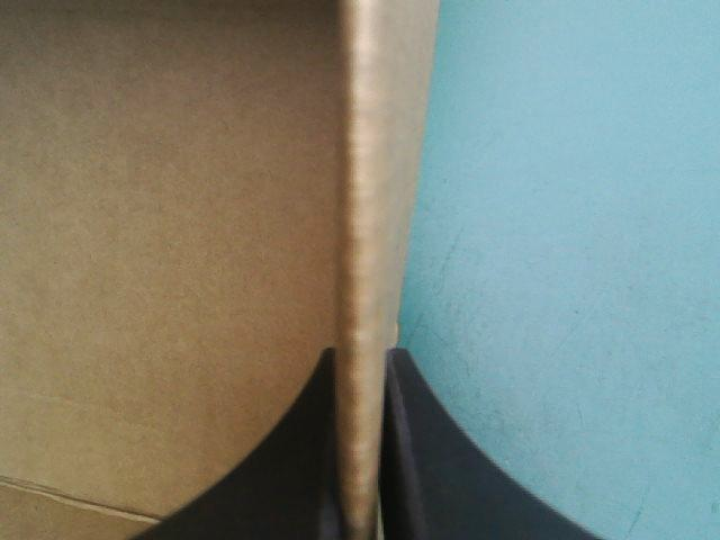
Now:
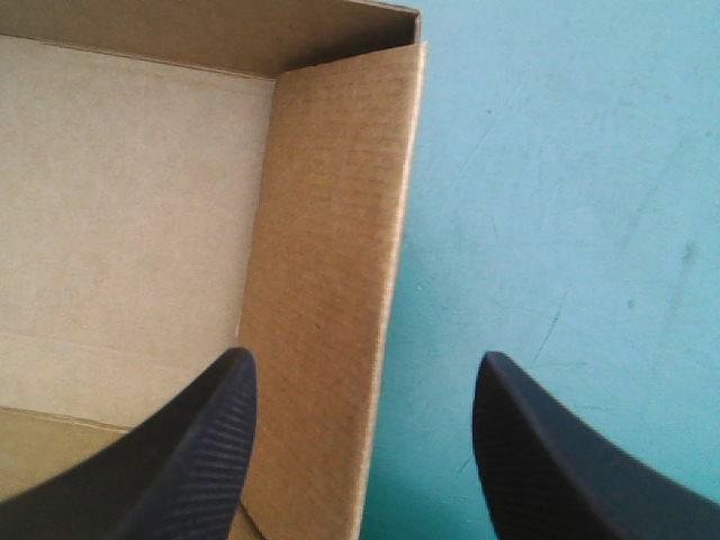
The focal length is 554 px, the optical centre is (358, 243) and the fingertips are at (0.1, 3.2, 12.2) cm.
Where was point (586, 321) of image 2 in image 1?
[668, 519]
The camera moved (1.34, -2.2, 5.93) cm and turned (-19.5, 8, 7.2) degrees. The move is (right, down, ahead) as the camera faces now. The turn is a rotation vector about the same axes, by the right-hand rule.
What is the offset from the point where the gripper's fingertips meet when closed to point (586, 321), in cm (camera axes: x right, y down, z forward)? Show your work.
In image 1: (668, 519)
Lens distortion: small
With the camera's turn undone = (668, 519) rotated by (19.5, -8, -7.2) degrees = (568, 272)
Shift in y = 272 - 321 = -49 px
Pixels from centre = 272 - 243 = 29 px
Depth = (focal length · move down - pixels from centre · move ahead) / shift = (554 · (-2.2) - 29 · 5.93) / (-49) = (-1218.8 - 171.97) / (-49) = -1390.77 / (-49) = 28.4 cm
Right of the camera = (x - centre x) · depth / focal length = (586 - 358) · 28.4 / 554 = 11.7 cm
Down from the camera = (y - centre y) · depth / focal length = (321 - 243) · 28.4 / 554 = 4.0 cm
Offset = (right, down, depth) - fingertips = (11.7, 4.0, 28.4) - (0.1, 3.2, 12.2) = (11.6, 0.8, 16.2) cm
Between the fingers? no
